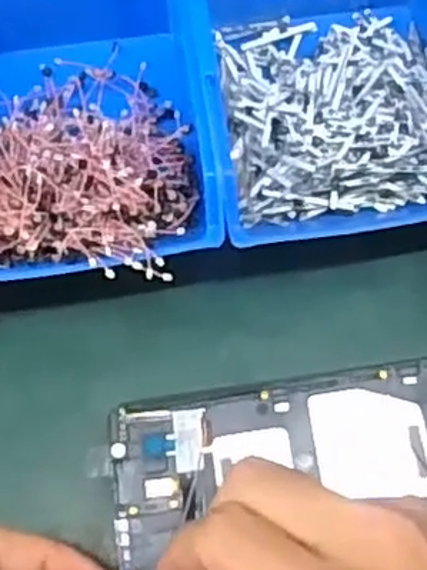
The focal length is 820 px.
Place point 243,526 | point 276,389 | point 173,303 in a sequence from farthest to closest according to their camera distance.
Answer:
point 173,303
point 276,389
point 243,526

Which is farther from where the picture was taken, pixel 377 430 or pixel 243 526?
pixel 377 430

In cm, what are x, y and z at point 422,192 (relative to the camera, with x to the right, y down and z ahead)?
(8.7, -3.9, 33.6)

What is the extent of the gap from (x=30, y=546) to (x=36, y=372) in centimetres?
7.9

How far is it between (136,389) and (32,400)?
42 mm

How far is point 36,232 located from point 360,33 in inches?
7.33

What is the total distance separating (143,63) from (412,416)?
20.2 centimetres

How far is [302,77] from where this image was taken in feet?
1.23

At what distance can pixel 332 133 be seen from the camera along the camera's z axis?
1.161ft

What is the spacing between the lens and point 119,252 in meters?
0.31

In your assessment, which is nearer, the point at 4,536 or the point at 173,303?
the point at 4,536

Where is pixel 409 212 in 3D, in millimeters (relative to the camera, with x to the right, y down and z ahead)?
(82, -30, 338)

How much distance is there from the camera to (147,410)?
31.5 cm

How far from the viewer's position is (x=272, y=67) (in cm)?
38.1

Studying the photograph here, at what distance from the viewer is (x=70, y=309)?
35.9 cm

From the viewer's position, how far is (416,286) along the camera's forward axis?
0.36 metres

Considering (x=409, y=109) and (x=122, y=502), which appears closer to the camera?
(x=122, y=502)

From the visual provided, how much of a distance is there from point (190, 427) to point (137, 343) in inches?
2.05

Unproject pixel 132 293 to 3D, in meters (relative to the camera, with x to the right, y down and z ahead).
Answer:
(-0.035, 0.003, 0.361)

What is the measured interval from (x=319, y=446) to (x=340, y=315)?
2.80 inches

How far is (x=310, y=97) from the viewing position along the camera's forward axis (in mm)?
365

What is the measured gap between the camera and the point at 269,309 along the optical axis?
14.28 inches

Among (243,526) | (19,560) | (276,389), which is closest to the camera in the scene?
(243,526)
